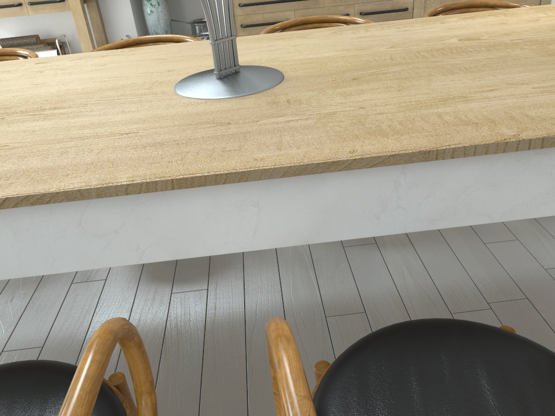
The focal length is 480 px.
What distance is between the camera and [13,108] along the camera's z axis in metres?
1.12

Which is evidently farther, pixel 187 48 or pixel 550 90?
pixel 187 48

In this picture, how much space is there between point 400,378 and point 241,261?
1150 millimetres

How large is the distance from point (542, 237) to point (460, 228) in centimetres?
29

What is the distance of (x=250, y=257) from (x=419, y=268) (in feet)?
2.07

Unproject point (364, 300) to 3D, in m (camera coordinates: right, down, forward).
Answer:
(0.29, 0.36, 1.61)

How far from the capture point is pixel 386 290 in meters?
1.64

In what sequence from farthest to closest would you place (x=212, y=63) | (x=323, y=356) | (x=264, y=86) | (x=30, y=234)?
(x=323, y=356) > (x=212, y=63) > (x=264, y=86) > (x=30, y=234)

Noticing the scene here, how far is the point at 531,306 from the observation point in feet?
4.99

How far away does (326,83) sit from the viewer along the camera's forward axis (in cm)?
108

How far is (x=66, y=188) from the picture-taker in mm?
735

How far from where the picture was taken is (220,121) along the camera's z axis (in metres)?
0.93

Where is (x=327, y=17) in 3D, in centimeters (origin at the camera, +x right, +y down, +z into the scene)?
(23, -81, 221)

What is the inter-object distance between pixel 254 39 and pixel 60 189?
3.26 feet

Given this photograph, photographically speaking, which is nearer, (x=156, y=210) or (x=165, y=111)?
(x=156, y=210)

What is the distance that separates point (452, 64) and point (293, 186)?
1.89 ft

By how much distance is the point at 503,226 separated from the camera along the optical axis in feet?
6.26

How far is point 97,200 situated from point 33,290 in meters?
1.24

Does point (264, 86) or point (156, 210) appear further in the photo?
point (264, 86)

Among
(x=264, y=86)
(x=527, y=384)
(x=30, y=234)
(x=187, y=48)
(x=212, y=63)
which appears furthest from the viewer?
(x=187, y=48)

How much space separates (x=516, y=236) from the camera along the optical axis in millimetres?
1842

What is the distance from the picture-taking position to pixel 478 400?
70cm

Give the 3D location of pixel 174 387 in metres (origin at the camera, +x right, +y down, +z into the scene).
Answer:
(-0.29, 0.55, 1.37)
